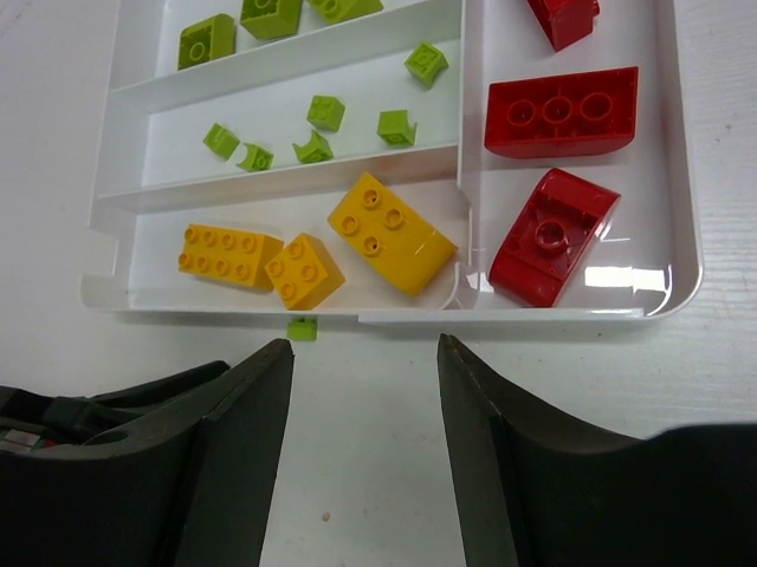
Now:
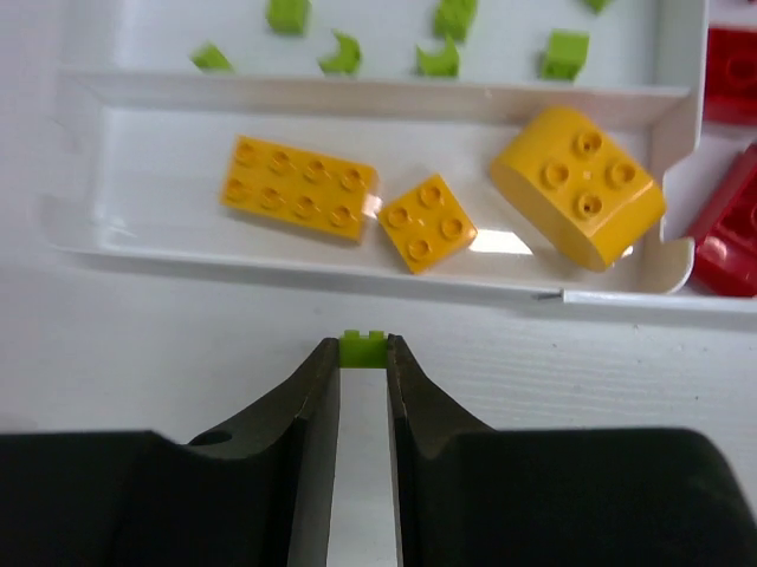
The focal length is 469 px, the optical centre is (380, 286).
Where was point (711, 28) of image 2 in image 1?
[492, 86]
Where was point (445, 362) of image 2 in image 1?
[330, 379]
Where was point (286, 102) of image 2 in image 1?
[221, 195]
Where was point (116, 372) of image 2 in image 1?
hidden
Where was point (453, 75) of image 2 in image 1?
[327, 155]
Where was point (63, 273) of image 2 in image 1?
[111, 326]
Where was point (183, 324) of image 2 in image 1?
[171, 357]
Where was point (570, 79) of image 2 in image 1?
[409, 143]
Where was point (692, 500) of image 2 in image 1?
on the gripper
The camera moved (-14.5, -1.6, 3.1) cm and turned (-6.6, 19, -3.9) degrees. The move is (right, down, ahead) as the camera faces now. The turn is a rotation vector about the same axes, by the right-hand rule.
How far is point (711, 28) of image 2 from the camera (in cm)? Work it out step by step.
Same point in image 1: (492, 86)
Lens distortion: small
With the camera's turn undone = (492, 86) rotated by (6.6, -19, 3.9) degrees = (352, 28)
Disparity in x = 352 - 711 = -359 px
Pixels from centre = 352 - 380 = -28 px
Depth = (focal length · move right - pixels from centre · move ahead) / disparity = (469 · (-14.5) - (-28) · 3.1) / (-359) = (-6800.5 - (-86.8)) / (-359) = -6713.7 / (-359) = 18.7 cm
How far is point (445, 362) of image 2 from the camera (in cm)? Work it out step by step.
Same point in image 1: (330, 379)
Lens distortion: small
With the camera's turn undone = (330, 379) rotated by (6.6, -19, 3.9) degrees = (158, 320)
Disparity in x = 158 - 445 = -287 px
Pixels from centre = 158 - 380 = -222 px
Depth = (focal length · move right - pixels from centre · move ahead) / disparity = (469 · (-14.5) - (-222) · 3.1) / (-287) = (-6800.5 - (-688.2)) / (-287) = -6112.3 / (-287) = 21.3 cm
